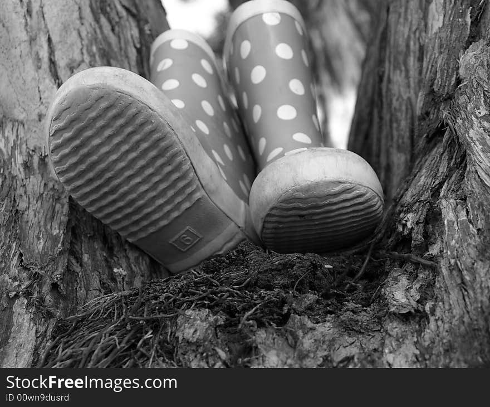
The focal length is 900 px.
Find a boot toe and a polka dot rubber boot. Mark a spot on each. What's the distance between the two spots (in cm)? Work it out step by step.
Boot toe: pixel (317, 201), depth ≈ 56.1 cm
Polka dot rubber boot: pixel (142, 169), depth ≈ 56.4 cm
Offset across the image ≈ 11.1 cm
Depth offset = 56.4 - 56.1 = 0.3 cm
Total distance = √(offset across the image² + depth offset²) = √(11.1² + 0.3²) = 11.1 cm
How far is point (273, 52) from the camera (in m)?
0.679
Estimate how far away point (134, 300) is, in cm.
53.7
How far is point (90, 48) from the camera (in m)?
0.700
